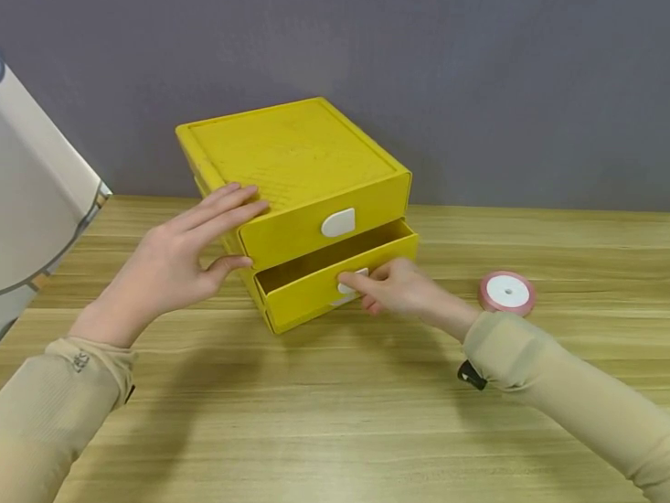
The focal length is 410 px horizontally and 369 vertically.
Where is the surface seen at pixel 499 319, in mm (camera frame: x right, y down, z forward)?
(143, 67, 344)

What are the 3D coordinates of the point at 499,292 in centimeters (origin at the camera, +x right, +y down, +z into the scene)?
(22.8, 6.5, 55.0)

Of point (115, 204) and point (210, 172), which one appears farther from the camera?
point (115, 204)

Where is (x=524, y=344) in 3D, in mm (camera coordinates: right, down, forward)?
(157, 87, 326)

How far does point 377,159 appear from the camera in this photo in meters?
0.446

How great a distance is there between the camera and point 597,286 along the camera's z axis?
563 mm

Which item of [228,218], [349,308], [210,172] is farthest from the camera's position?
[349,308]

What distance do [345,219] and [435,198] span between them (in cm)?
32.6

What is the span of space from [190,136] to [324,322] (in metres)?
0.293

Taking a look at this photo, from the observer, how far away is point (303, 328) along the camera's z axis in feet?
1.822

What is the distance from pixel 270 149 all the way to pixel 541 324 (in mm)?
427

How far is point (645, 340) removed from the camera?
1.635ft

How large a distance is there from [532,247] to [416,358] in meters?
0.292

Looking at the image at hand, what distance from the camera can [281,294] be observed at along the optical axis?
43.0 cm

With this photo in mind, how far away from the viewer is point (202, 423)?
1.584ft

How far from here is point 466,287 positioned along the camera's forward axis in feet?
1.931

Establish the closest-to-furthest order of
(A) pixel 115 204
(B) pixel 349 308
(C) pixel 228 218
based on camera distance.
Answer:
(C) pixel 228 218
(B) pixel 349 308
(A) pixel 115 204

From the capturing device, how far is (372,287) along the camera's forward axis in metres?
0.421

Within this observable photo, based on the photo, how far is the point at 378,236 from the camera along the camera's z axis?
49.9cm

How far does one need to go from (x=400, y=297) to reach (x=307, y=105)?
299 millimetres

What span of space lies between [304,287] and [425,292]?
12.7 cm
